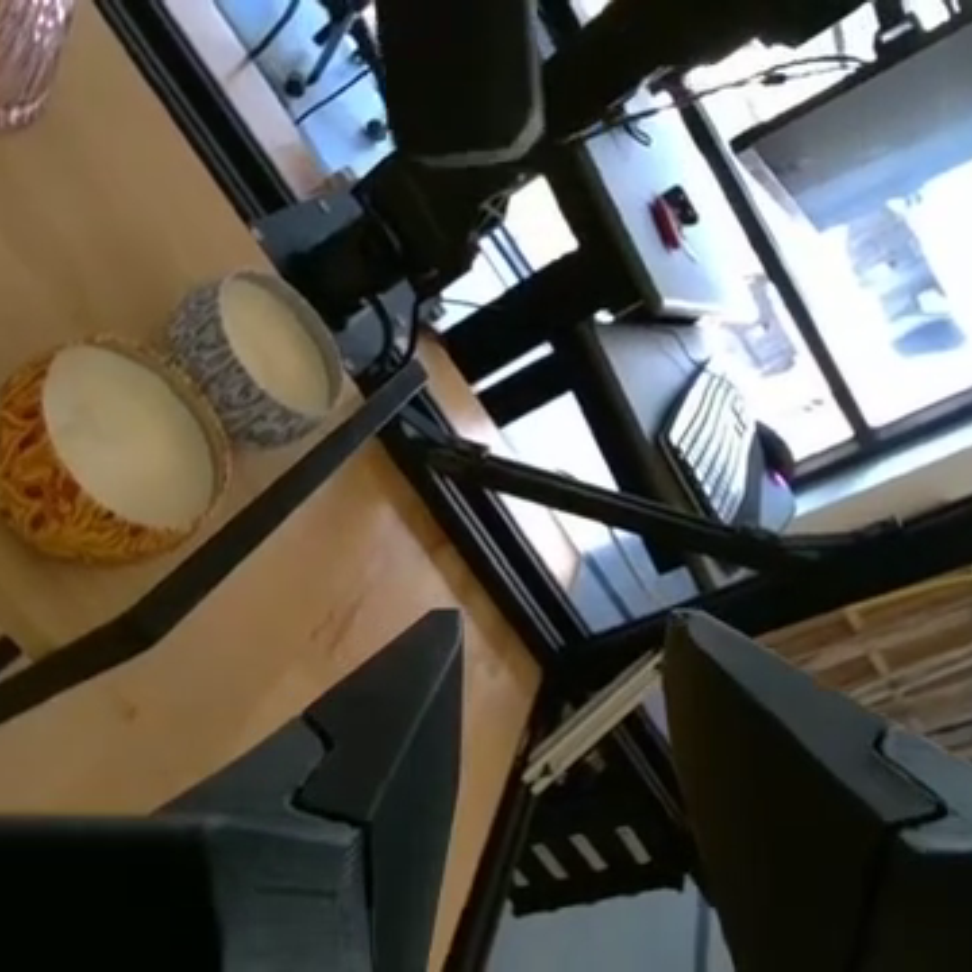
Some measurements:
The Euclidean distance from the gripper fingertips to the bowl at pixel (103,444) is 162 millimeters.
